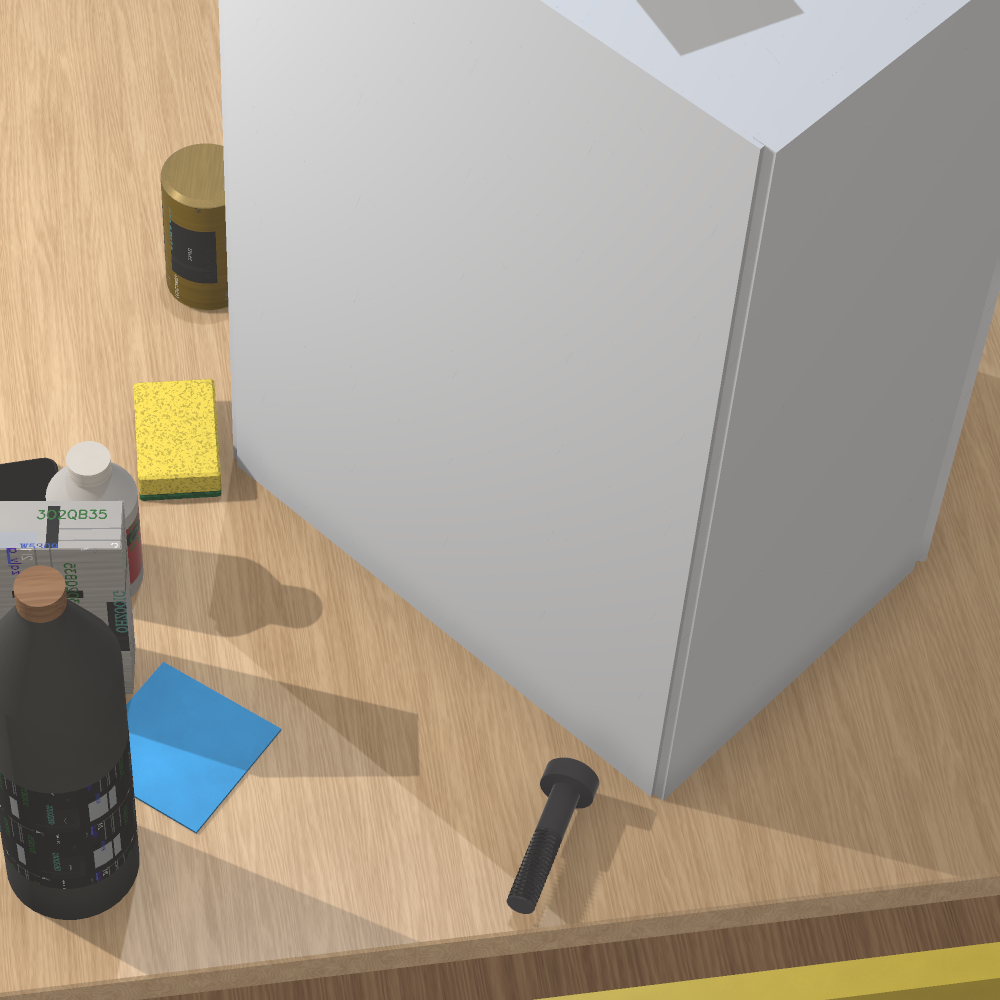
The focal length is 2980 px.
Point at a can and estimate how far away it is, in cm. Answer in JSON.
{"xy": [195, 226], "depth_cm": 220.2}
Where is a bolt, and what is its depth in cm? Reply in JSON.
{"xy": [563, 798], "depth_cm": 199.4}
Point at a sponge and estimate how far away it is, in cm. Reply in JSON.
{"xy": [177, 440], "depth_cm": 216.6}
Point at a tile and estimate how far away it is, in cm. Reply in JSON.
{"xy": [190, 745], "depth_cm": 203.6}
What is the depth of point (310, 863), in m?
1.986
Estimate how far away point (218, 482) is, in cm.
215.7
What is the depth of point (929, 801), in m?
2.041
